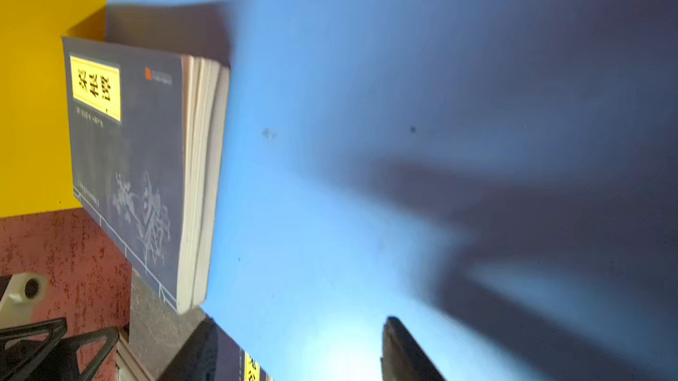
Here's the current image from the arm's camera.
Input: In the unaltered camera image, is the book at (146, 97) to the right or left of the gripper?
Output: Left.
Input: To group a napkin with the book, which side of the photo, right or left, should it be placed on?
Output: Left.
